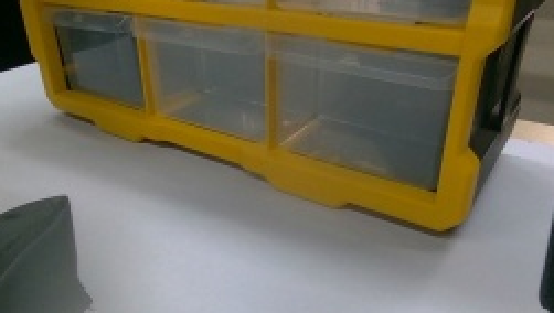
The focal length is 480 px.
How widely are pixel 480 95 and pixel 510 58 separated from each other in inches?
2.62

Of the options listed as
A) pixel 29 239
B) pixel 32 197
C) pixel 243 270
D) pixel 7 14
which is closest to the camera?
pixel 29 239

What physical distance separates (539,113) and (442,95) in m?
0.792

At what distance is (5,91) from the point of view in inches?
20.76

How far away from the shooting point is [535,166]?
0.357 m

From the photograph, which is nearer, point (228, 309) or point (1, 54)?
point (228, 309)

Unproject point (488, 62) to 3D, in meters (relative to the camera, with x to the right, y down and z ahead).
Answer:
(0.107, -0.047, 0.248)

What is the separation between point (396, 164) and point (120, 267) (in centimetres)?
17.1

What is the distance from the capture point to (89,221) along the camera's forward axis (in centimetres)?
29.9

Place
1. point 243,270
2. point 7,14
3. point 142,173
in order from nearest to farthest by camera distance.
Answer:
point 243,270
point 142,173
point 7,14

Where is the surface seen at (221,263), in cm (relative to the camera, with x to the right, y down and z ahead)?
(-3.1, 5.9, 26.2)

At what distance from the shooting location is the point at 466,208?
10.63 inches

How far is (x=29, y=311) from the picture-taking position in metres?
0.071

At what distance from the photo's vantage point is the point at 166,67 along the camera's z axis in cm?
37.0

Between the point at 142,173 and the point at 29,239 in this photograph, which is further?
the point at 142,173

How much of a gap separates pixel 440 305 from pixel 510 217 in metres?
0.100

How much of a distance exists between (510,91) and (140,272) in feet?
0.860

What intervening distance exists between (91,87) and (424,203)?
12.24 inches

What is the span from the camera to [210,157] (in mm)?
375

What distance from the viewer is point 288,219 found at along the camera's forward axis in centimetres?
29.9

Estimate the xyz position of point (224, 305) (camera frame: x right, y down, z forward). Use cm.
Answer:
(-2.6, 7.4, 23.3)

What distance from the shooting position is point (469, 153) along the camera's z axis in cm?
25.8

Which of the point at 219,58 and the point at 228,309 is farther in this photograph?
the point at 219,58
